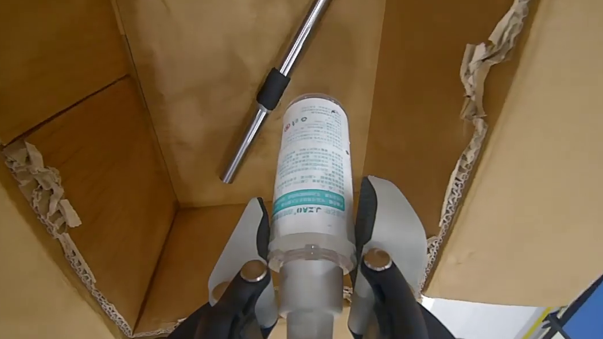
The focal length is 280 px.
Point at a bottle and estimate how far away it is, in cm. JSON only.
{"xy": [311, 171], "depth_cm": 11.5}
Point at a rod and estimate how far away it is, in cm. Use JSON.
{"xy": [303, 39], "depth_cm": 22.9}
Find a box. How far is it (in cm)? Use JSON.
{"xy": [595, 57], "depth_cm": 11.6}
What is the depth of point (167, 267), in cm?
25.3
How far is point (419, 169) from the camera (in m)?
0.206
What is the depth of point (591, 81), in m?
0.122
